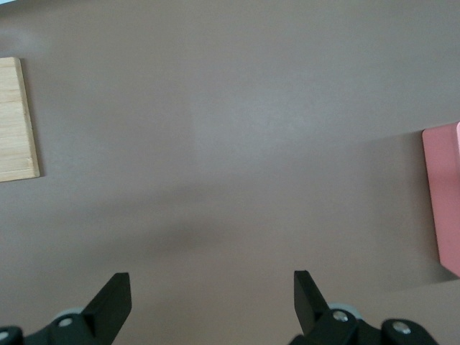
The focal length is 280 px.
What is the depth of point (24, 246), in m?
0.582
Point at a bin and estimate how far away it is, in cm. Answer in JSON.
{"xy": [445, 194], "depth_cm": 53.2}
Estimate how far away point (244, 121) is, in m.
0.569
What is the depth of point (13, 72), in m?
0.542
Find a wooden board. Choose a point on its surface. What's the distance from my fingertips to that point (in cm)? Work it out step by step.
Where the fingertips would meet: at (213, 274), depth ≈ 16.4 cm
Wooden board: at (18, 122), depth ≈ 54.9 cm
Forward = object depth - fingertip depth = 54.9 - 16.4 = 38.5 cm
Right of the fingertips ≈ -41.4 cm
Down from the fingertips ≈ -16.2 cm
Total distance = √(forward² + right² + down²) = √(38.5² + (-41.4)² + (-16.2)²) = 58.8 cm
